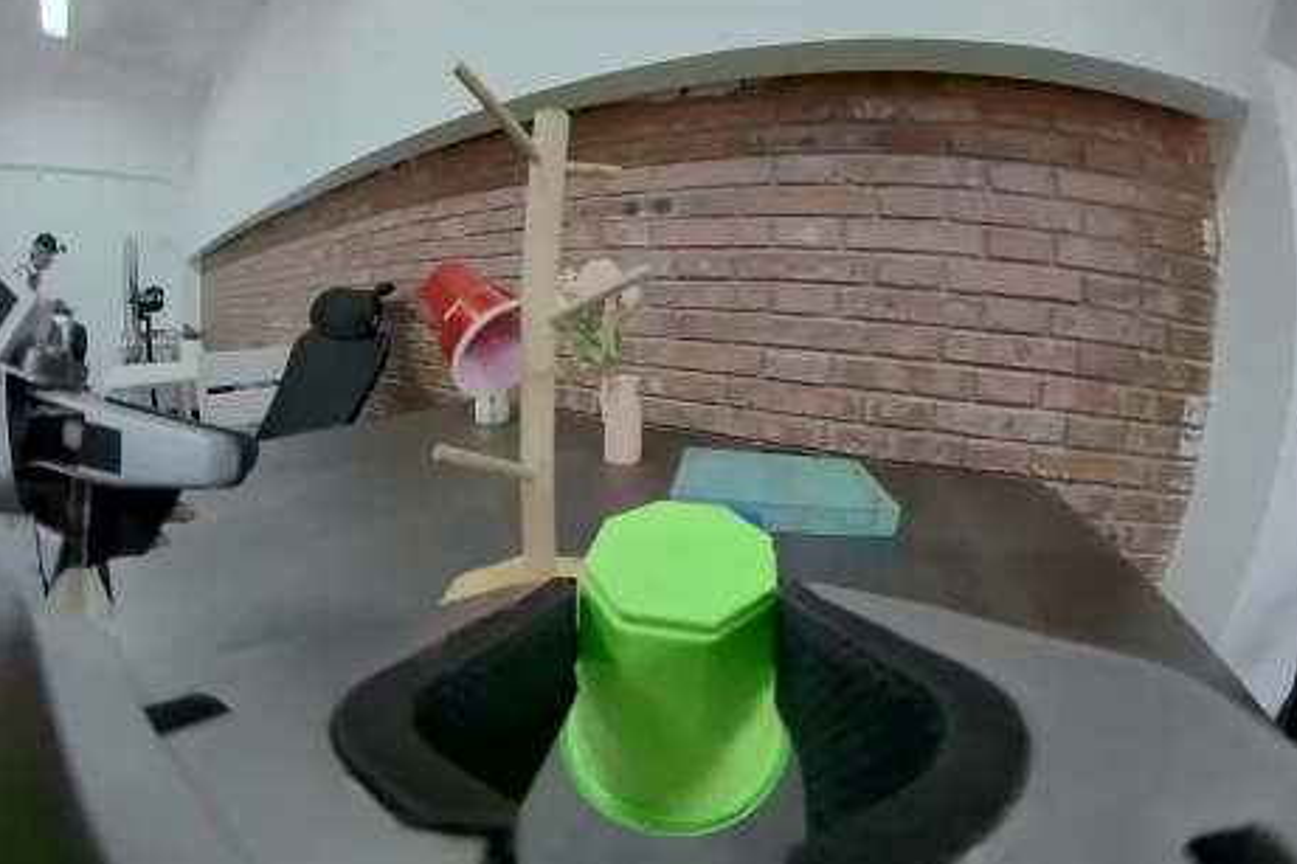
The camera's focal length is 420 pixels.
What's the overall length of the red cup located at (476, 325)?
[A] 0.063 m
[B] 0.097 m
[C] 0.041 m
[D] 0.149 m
B
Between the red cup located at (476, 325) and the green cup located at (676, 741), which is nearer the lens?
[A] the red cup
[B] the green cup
B
